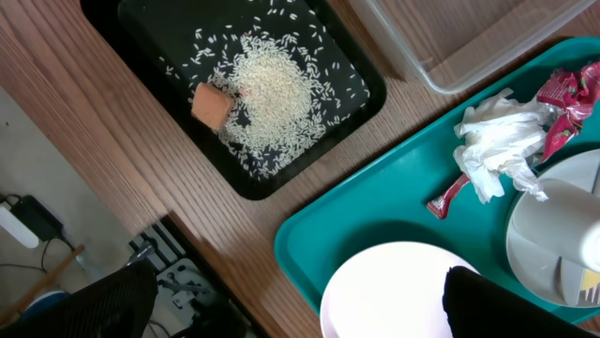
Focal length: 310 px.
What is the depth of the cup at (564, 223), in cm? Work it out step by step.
Physical size ~ 7.0 cm
Opposite edges: (552, 251), (581, 188)
Apparent size = sqrt((581 - 552)**2 + (251 - 188)**2) = 69 px
Distance = focal length * physical size / apparent size = 310 * 7.0 / 69 = 31.4 cm
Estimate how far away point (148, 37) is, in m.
0.328
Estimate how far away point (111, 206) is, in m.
0.382
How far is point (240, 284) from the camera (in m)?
0.397
